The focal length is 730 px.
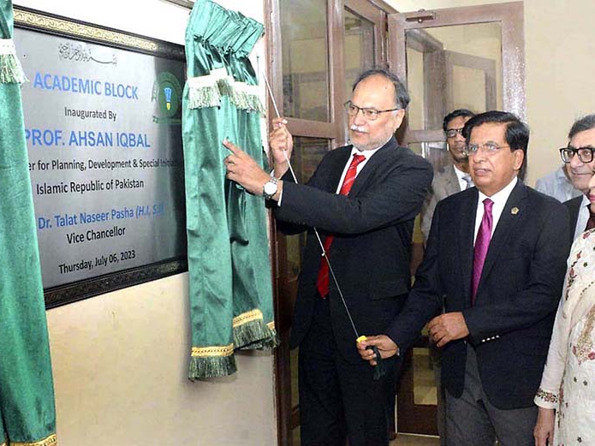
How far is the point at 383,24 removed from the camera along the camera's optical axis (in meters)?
3.77

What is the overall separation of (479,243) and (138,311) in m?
1.05

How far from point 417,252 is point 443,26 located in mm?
1115

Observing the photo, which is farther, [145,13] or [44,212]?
[145,13]

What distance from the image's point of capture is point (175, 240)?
2.14 metres

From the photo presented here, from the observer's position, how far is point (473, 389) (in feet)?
7.24

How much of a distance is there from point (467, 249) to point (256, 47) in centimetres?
102

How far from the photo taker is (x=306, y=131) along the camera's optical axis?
9.59 ft

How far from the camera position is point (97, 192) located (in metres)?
1.81

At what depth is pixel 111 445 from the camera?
74.4 inches

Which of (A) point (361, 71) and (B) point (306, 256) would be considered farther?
(A) point (361, 71)

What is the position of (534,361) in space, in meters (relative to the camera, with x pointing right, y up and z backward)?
(0.71, -0.41, -2.18)

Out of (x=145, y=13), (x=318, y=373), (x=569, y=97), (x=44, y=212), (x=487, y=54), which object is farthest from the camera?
(x=569, y=97)

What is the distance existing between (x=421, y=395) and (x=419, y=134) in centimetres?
136

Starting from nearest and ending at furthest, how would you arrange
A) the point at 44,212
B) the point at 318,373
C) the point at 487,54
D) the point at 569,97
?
1. the point at 44,212
2. the point at 318,373
3. the point at 487,54
4. the point at 569,97

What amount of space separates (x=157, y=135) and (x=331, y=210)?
0.55 m

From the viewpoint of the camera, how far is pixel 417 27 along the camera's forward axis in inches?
143

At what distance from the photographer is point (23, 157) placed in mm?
1470

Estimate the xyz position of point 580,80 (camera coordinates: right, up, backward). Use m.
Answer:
(1.80, 0.91, -4.66)

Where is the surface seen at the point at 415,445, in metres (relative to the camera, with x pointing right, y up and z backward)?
(0.60, -1.13, -3.71)

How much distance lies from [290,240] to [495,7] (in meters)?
1.54

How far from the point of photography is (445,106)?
3.73m
